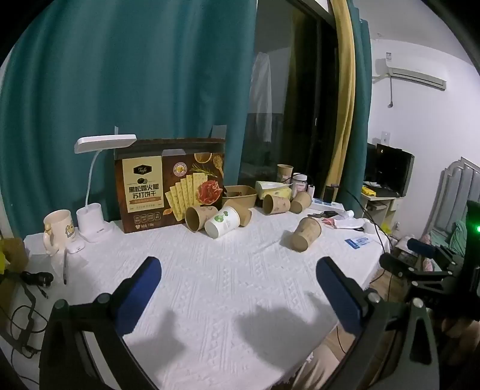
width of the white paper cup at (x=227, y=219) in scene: 61 millimetres.
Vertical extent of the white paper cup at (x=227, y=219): 65 millimetres.
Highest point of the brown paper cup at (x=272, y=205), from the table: 65 millimetres.
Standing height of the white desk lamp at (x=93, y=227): 278 millimetres.
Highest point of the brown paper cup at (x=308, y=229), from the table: 70 millimetres.
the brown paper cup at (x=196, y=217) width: 83 millimetres.
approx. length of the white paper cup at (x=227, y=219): 103 millimetres.
